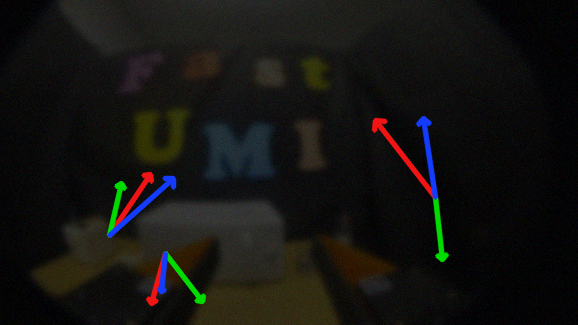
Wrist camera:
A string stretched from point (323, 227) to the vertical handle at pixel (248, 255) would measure sixty centimetres.
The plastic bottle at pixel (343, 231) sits fifty-five centimetres from the camera.
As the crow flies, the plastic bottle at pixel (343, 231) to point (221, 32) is two hundred centimetres.
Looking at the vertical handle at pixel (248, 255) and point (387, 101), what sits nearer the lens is the vertical handle at pixel (248, 255).
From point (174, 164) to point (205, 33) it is one hundred fifty-five centimetres.
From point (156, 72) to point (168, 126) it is forty-five centimetres.
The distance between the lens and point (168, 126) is eighty-two centimetres.
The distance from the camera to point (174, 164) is eighty-one centimetres.
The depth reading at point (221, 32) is one hundred thirty-five centimetres.
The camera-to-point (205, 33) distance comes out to one hundred thirty-three centimetres.
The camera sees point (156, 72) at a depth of eighty-four centimetres.
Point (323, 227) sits ninety-five centimetres from the camera.
